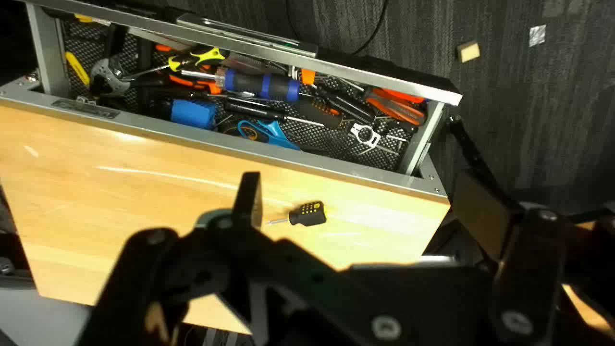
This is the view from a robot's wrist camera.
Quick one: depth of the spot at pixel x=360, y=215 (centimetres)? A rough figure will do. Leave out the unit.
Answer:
62
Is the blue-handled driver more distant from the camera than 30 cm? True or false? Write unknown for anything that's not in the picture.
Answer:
true
